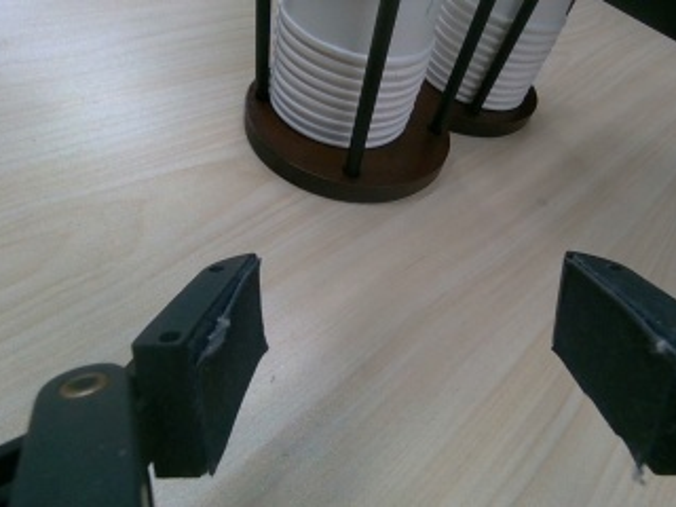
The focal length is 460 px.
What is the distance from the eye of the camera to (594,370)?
0.265ft

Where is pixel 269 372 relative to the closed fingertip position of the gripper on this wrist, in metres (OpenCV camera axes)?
(-0.040, 0.033, 0.041)

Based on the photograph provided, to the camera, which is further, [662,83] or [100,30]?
[662,83]

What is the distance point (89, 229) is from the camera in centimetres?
17.5

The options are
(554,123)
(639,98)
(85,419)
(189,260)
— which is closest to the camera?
(85,419)

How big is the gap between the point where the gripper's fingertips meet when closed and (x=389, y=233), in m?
0.09

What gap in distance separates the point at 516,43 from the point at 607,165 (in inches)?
4.20

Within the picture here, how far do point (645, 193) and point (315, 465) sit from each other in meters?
0.26

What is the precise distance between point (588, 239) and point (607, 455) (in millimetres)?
114

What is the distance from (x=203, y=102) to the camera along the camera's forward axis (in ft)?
0.77

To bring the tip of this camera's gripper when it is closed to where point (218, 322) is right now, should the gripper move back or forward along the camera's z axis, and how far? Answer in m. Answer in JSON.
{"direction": "back", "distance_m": 0.034}

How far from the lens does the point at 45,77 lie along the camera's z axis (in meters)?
0.22

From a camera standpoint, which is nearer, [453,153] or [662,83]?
[453,153]

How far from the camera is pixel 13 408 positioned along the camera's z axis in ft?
0.43

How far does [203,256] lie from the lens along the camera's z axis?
177 millimetres

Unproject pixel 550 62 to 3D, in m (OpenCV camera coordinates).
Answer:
(0.174, -0.157, 0.363)

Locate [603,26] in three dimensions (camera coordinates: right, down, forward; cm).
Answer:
(27.5, -23.6, 45.5)

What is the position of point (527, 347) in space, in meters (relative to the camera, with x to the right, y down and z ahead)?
(0.076, 0.038, 0.180)

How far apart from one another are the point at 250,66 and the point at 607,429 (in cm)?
25.0

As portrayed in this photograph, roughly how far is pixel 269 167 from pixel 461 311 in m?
0.11

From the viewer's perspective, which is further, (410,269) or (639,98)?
(639,98)

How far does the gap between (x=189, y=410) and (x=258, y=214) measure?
133mm

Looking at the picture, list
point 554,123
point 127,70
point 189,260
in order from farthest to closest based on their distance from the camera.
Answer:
point 554,123
point 127,70
point 189,260

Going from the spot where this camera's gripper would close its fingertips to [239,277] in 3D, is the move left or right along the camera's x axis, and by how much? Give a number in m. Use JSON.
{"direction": "left", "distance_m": 0.036}

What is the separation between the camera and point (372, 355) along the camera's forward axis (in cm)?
16.4

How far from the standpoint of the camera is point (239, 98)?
0.800 feet

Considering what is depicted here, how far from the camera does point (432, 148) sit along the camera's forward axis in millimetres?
232
